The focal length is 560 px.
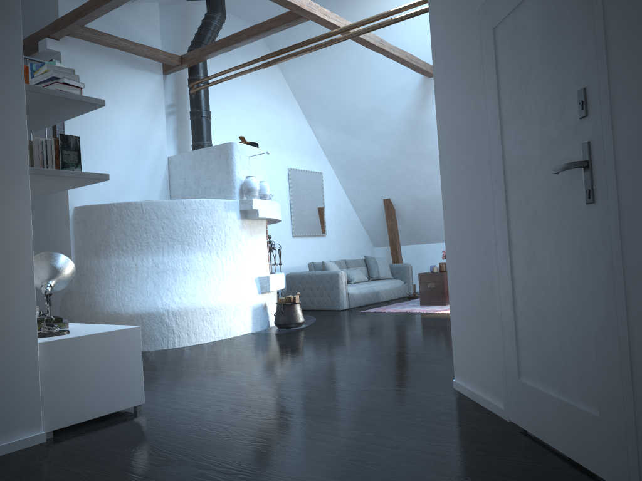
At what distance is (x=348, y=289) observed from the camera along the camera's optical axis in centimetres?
876

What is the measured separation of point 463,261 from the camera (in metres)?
3.15

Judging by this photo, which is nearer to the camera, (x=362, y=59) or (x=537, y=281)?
(x=537, y=281)

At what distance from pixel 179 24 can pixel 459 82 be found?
6070mm

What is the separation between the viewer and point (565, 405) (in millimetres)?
2170

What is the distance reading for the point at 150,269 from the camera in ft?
19.8

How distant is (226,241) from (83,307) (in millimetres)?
1702

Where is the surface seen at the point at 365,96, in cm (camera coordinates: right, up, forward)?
(75, 241, 932)

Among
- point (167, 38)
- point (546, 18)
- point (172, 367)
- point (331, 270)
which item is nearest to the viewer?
point (546, 18)

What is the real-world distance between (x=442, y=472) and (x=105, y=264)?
4.91 meters

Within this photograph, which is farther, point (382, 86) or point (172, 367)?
point (382, 86)

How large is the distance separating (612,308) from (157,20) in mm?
7143

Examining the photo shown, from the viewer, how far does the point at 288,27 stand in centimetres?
636

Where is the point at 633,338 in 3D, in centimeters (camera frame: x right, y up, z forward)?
(99, -31, 176)

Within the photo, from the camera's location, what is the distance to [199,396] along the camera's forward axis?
3.62 meters

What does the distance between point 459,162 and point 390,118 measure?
6506 mm

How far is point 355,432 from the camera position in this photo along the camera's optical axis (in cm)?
269

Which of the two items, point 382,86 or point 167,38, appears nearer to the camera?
point 167,38

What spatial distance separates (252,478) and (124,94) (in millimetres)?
5900

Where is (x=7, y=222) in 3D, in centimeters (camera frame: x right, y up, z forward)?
(-157, 9, 279)

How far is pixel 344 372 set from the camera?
4.06 m

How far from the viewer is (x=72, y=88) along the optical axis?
321 cm

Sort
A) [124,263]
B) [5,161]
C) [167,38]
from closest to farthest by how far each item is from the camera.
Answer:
[5,161], [124,263], [167,38]
